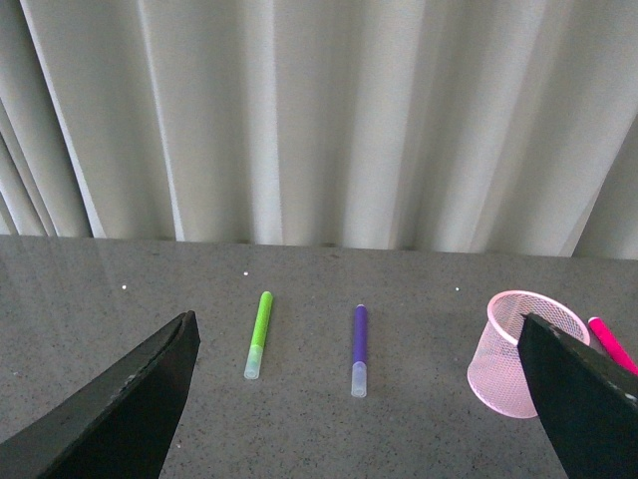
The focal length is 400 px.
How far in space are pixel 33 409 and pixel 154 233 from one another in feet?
1.178

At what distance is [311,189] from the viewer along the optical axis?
24.32 inches

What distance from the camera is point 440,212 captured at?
25.71 inches

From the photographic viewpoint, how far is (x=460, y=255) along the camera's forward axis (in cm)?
65.8

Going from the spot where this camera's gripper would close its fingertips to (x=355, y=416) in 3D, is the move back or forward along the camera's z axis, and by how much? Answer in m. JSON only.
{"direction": "forward", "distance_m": 0.292}

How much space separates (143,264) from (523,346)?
591 mm

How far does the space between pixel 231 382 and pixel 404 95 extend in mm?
410

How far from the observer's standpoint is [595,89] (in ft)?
1.742

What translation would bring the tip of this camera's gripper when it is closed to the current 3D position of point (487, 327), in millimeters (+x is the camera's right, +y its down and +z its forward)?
(160, 61, 294)

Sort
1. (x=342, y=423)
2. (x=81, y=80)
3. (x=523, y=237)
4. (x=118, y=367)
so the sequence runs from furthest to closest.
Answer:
(x=523, y=237) → (x=81, y=80) → (x=342, y=423) → (x=118, y=367)

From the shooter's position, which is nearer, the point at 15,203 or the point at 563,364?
the point at 563,364

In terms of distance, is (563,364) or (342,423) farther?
(342,423)

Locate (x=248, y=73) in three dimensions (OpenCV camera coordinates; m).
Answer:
(-0.095, -0.232, 0.535)

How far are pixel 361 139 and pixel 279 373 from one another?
0.338 m

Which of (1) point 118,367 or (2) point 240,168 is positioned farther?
(2) point 240,168

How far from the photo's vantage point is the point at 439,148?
61.0 cm

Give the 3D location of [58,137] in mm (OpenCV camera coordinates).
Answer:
(-378, -156, 571)

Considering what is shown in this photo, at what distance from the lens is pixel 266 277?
58.3 centimetres

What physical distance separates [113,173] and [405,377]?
510mm

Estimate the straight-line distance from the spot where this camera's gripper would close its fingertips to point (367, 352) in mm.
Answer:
382

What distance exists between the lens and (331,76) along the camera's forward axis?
0.530 metres

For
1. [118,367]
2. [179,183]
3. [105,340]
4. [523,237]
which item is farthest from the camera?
[523,237]

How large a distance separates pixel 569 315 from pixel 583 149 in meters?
0.310

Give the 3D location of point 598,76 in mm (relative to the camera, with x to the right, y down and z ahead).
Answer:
(372, -224, 523)

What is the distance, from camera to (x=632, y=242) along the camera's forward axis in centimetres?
67.2

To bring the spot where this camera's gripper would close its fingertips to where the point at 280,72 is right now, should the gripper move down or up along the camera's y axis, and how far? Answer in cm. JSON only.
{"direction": "up", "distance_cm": 23.9}

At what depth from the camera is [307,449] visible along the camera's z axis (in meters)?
0.362
